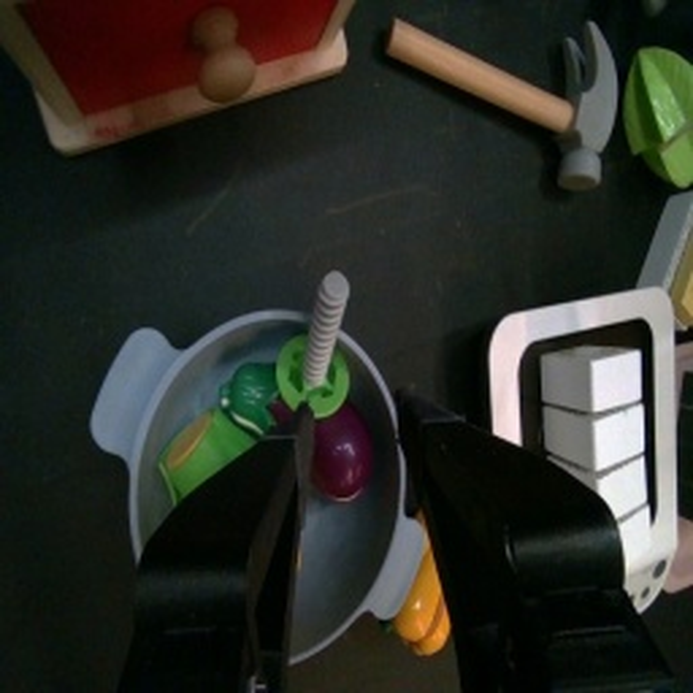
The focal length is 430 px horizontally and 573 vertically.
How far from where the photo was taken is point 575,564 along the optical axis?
0.234ft

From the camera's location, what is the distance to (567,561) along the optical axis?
0.234ft

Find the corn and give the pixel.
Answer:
[426,615]

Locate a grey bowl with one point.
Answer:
[136,383]

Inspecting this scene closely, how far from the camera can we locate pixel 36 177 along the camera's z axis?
0.21 meters

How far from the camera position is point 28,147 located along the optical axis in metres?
0.21

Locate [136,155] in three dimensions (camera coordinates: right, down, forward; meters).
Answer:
(-0.112, -0.077, 0.223)

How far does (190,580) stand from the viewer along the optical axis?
2.74 inches

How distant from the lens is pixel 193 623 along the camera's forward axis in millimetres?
69

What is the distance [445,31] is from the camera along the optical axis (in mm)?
269

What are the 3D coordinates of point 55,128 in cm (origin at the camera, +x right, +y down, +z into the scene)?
(-14.4, -8.2, 20.7)

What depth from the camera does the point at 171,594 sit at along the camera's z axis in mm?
69
